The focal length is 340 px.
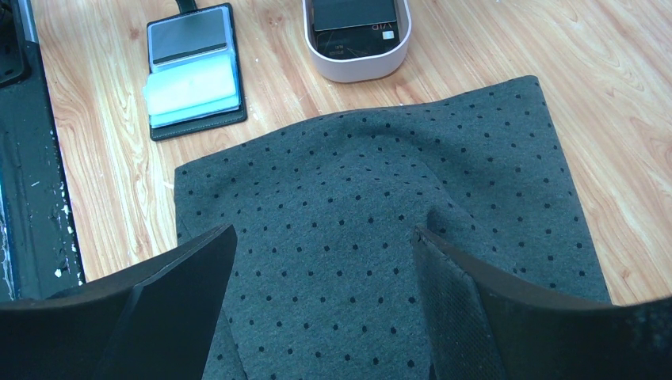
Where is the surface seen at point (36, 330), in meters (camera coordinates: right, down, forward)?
(-0.046, 0.022, 0.052)

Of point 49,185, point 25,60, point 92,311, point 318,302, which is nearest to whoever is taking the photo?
point 92,311

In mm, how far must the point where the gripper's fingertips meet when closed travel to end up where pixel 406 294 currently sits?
101

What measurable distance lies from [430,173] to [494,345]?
0.724 ft

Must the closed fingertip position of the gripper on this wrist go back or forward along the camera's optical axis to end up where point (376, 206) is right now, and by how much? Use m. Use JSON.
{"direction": "forward", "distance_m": 0.102}

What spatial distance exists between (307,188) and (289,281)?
0.077 metres

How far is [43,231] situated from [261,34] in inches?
12.14

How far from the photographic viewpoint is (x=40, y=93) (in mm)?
393

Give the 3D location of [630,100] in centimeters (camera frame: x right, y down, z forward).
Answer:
(28.2, -8.3, 32.0)

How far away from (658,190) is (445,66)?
21.8 centimetres

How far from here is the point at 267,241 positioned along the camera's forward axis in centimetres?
28.1

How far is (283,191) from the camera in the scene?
0.299 meters

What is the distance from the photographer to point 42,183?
360 mm

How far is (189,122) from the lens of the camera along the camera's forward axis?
0.355 metres

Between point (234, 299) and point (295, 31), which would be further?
point (295, 31)

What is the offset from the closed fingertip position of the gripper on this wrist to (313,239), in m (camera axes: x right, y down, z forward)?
(-0.009, 0.020, 0.116)

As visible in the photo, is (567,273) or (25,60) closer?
(567,273)

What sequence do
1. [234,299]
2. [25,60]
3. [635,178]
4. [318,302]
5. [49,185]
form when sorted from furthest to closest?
[25,60] → [49,185] → [635,178] → [234,299] → [318,302]

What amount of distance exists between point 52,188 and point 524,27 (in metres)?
0.525

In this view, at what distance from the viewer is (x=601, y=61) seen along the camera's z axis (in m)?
0.334

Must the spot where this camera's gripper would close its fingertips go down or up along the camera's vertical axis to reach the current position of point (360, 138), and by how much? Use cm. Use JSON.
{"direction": "up", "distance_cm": 6.7}

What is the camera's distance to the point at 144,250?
328 mm

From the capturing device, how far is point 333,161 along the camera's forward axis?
1.051ft

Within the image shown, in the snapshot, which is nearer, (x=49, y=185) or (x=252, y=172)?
(x=252, y=172)

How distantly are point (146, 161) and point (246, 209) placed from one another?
137 mm

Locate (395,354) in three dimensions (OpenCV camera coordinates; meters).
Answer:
(0.039, 0.104, 0.212)

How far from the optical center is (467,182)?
0.987 feet
